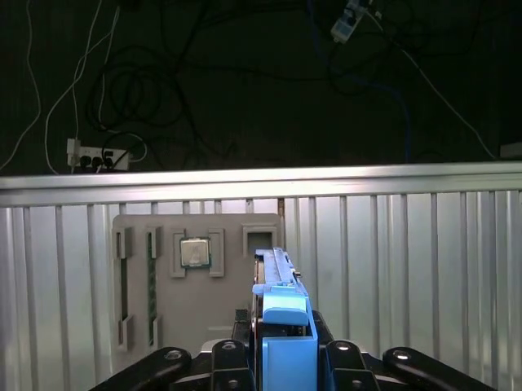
Operator: If a depth image from this camera shows near things brighter, would the disk appear darker than the processor chip at (196, 253)?
Robot: no
Operator: Would a rightward swipe starting at the processor chip at (196, 253), as seen by the camera, head toward the disk?
Robot: yes
Operator: To get the disk sliding toward the processor chip at (196, 253), which side of it do I hit, left or right, camera view?
Robot: right
